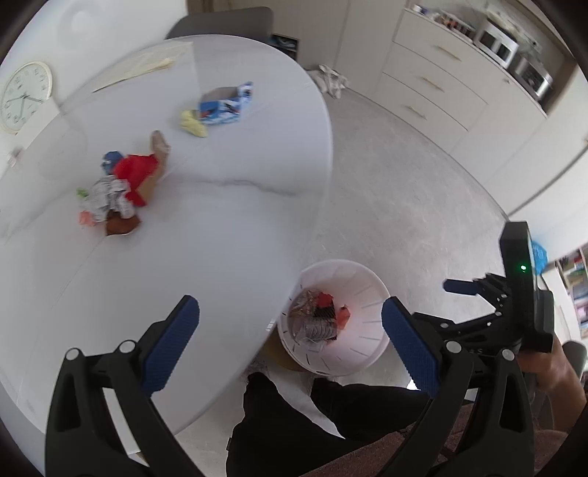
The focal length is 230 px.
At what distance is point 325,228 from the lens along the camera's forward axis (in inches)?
43.63

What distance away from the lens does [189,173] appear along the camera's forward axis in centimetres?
27.8

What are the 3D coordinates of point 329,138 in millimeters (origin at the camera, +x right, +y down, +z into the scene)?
(62, -155, 322)

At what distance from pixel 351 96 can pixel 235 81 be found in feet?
5.37

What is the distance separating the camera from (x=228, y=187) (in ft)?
0.90

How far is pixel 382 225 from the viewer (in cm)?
114.3

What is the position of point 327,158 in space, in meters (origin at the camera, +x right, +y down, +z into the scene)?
(0.054, -0.115, 0.306)

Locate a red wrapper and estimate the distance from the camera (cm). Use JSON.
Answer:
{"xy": [343, 312], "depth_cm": 61.0}

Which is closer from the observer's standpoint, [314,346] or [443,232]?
[314,346]

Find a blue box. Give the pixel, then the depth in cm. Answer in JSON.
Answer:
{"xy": [224, 104], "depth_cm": 27.9}

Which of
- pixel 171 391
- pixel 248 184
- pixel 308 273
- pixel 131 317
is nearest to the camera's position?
pixel 171 391

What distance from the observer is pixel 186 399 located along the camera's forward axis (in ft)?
0.58

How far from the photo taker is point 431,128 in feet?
4.50

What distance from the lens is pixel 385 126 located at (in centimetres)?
147.6

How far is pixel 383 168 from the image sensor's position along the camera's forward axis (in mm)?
1301

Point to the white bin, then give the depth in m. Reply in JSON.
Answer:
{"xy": [367, 352], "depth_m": 0.444}

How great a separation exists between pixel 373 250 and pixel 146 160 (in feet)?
3.48

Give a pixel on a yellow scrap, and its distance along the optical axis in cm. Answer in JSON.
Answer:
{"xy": [193, 122], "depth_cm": 28.2}

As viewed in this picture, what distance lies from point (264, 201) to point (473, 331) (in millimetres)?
270

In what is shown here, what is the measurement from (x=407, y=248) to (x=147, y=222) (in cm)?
118.4

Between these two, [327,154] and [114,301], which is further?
[327,154]

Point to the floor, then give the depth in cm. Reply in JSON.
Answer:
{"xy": [404, 191], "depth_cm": 125.0}

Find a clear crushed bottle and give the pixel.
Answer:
[315,328]
